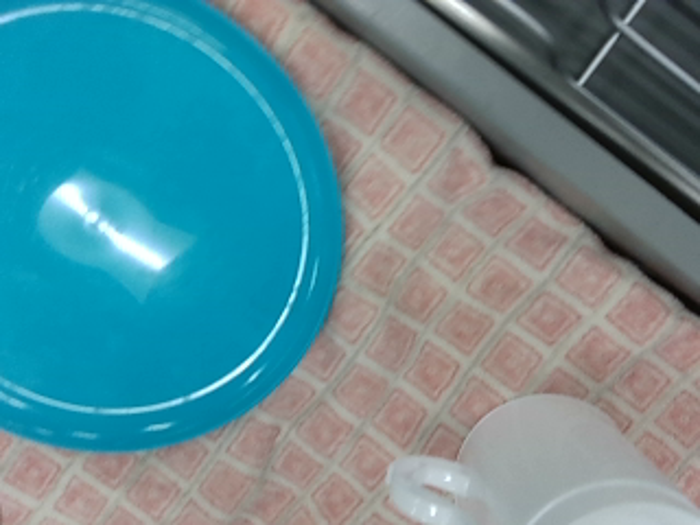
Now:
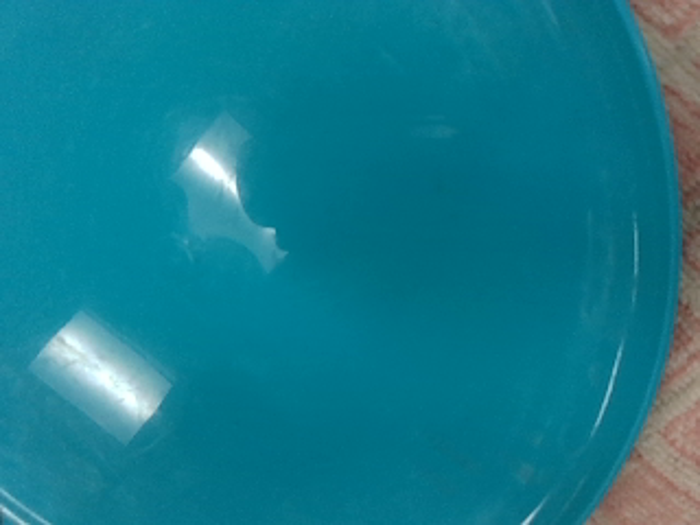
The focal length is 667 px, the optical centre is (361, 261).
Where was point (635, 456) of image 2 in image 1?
[342, 287]
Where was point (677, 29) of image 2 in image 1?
[326, 94]
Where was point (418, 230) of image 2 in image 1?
[226, 192]
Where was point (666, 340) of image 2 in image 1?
[341, 229]
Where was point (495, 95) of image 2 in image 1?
[253, 126]
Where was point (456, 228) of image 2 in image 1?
[244, 189]
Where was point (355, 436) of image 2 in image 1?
[206, 303]
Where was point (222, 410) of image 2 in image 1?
[132, 301]
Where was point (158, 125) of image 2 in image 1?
[87, 151]
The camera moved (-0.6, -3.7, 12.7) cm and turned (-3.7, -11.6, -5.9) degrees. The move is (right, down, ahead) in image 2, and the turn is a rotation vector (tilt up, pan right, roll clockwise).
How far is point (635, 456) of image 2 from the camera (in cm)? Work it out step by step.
Match in image 1: (342, 287)
Lens distortion: small
Without the rotation = (342, 287) rotated by (3.7, 11.6, 5.9) degrees = (478, 249)
Shift in y = 249 − 456 = -207 px
Pixels from centre = 249 − 261 = -12 px
Depth = (focal length × move down − pixels from centre × move ahead) / shift = (667 × (-3.7) − (-12) × 12.7) / (-207) = (-2467.9 − (-152.4)) / (-207) = -2315.5 / (-207) = 11.2 cm
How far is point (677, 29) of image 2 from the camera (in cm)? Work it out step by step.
Match in image 1: (326, 94)
Lens distortion: small
Without the rotation = (326, 94) rotated by (3.7, 11.6, 5.9) degrees = (483, 49)
Shift in x = 483 − 677 = -194 px
Pixels from centre = 483 − 361 = 122 px
Depth = (focal length × move right − pixels from centre × move ahead) / shift = (667 × (-0.6) − 122 × 12.7) / (-194) = (-400.2 − 1549.4) / (-194) = -1949.6 / (-194) = 10.0 cm
